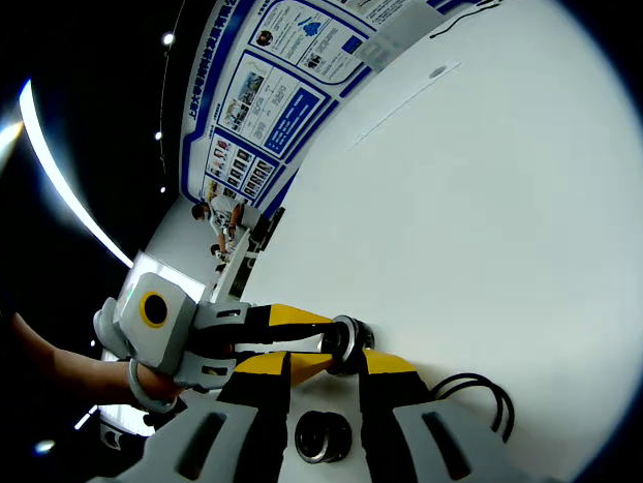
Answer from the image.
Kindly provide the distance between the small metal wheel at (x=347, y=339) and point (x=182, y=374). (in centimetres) Somewhere around 12.7 centimetres.
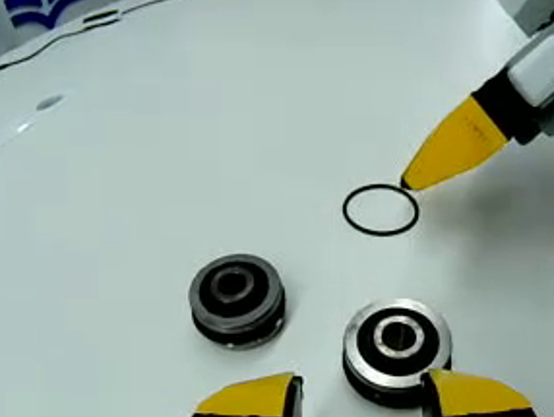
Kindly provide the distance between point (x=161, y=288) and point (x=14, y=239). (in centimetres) Somewhere around 14.1 centimetres.
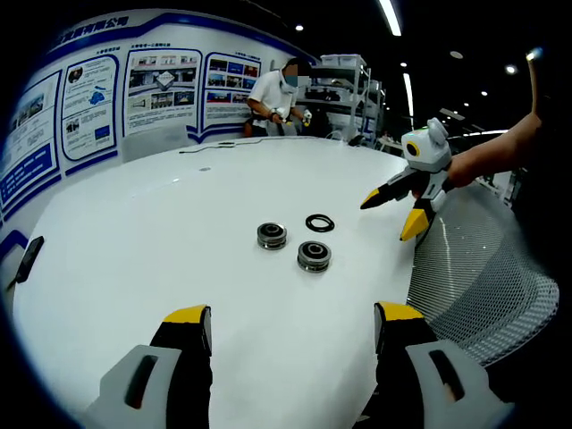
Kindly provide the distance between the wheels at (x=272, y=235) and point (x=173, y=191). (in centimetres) Somewhere around 31.1 centimetres.
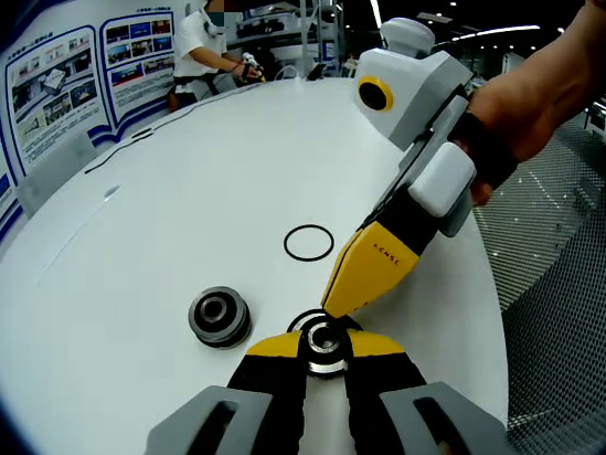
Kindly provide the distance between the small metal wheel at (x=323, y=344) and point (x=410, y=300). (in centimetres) Somewhere around 7.2 centimetres.
